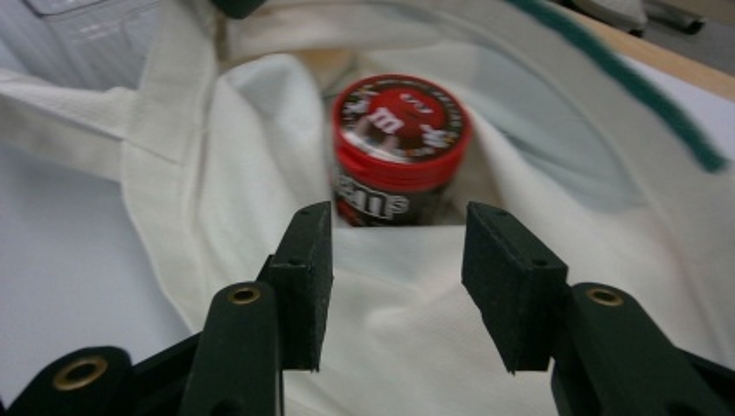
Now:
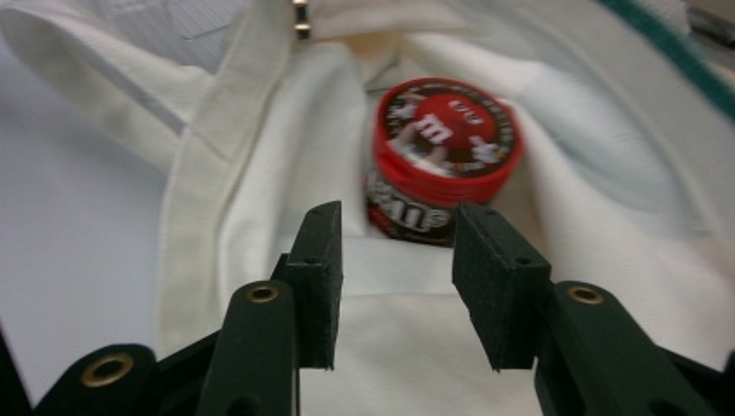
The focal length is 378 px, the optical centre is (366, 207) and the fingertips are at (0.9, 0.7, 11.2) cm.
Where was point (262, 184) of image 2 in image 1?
[225, 182]
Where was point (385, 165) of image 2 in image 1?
[344, 158]
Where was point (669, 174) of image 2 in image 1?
[605, 148]
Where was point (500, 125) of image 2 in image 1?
[449, 112]
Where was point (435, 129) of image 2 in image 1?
[388, 120]
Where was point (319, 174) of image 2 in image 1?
[283, 171]
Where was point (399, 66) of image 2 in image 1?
[357, 70]
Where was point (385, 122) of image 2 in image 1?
[341, 117]
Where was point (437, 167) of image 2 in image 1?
[391, 154]
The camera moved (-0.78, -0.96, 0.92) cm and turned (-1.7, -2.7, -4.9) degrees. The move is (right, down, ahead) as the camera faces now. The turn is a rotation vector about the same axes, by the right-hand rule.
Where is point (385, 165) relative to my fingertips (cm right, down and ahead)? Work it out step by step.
In image 1: (344, 158)
Lens distortion: small
With the camera's turn undone = (344, 158) rotated by (1.7, 2.7, 4.9) degrees = (367, 146)
Shift in y = 146 - 165 = -19 px
Pixels from centre = 146 - 207 = -61 px
Depth = (focal length · move down - pixels from centre · move ahead) / shift = (378 · (-0.96) - (-61) · 0.92) / (-19) = (-362.88 - (-56.12)) / (-19) = -306.76 / (-19) = 16.1 cm
Right of the camera = (x - centre x) · depth / focal length = (385 - 366) · 16.1 / 378 = 0.8 cm
Down from the camera = (y - centre y) · depth / focal length = (165 - 207) · 16.1 / 378 = -1.8 cm
Offset = (right, down, depth) - fingertips = (0.8, -1.8, 16.1) - (0.9, 0.7, 11.2) = (-0.1, -2.5, 4.9) cm
Between the fingers? no
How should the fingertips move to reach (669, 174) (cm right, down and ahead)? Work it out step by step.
In image 1: (605, 148)
Lens distortion: small
With the camera's turn undone = (605, 148) rotated by (1.7, 2.7, 4.9) degrees = (637, 157)
Shift in x = 637 - 669 = -32 px
Pixels from centre = 637 - 366 = 271 px
Depth = (focal length · move right - pixels from centre · move ahead) / shift = (378 · (-0.78) - 271 · 0.92) / (-32) = (-294.84 - 249.32) / (-32) = -544.16 / (-32) = 17.0 cm
Right of the camera ≈ 13.8 cm
Down from the camera ≈ -1.5 cm
Offset = (right, down, depth) - fingertips = (13.8, -1.5, 17.0) - (0.9, 0.7, 11.2) = (12.9, -2.2, 5.8) cm
Between the fingers? no
